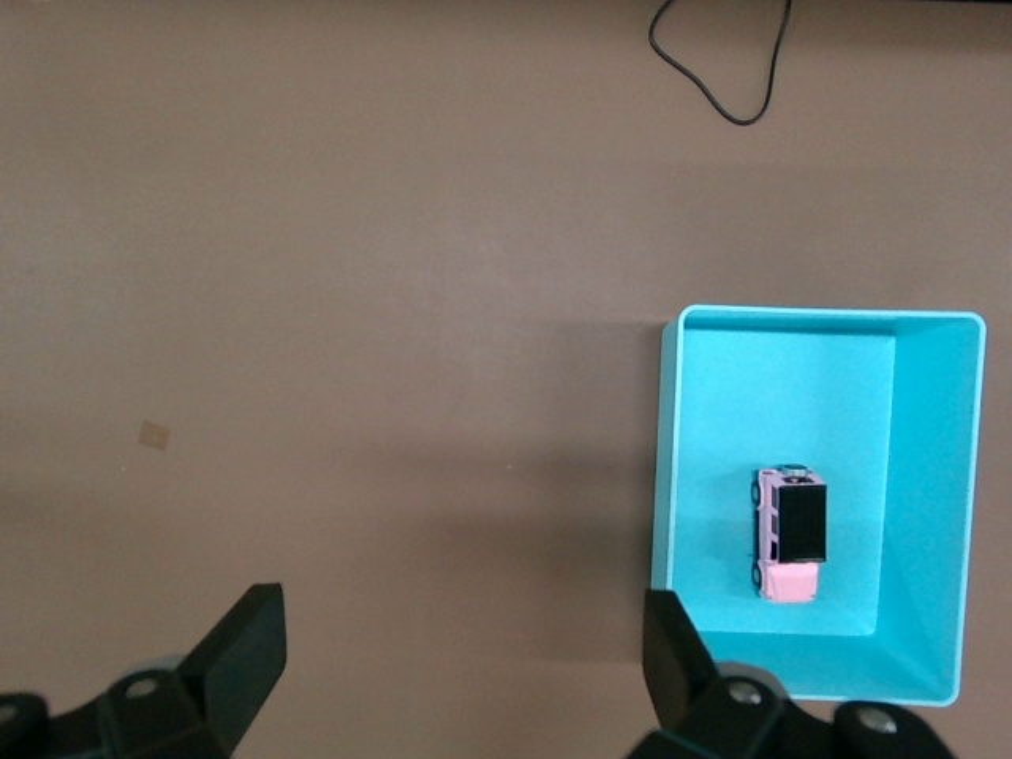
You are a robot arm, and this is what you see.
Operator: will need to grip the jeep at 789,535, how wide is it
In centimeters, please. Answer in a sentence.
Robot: Measured across, the jeep at 789,535 comes to 6 centimeters.
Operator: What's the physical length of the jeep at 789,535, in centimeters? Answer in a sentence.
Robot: Tip to tip, the jeep at 789,535 measures about 13 centimeters.
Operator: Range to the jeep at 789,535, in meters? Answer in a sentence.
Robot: The camera is separated from the jeep at 789,535 by 0.54 meters.
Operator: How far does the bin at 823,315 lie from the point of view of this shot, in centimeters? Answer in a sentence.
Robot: The distance between the lens and the bin at 823,315 is 47 centimeters.
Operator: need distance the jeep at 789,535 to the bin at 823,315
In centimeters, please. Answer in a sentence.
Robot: Going straight from the jeep at 789,535 to the bin at 823,315 covers 20 centimeters.
